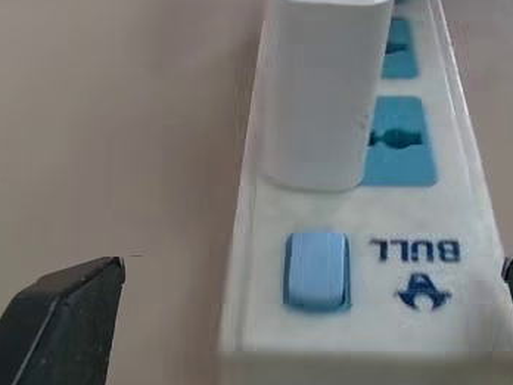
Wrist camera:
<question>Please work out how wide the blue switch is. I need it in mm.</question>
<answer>12mm</answer>
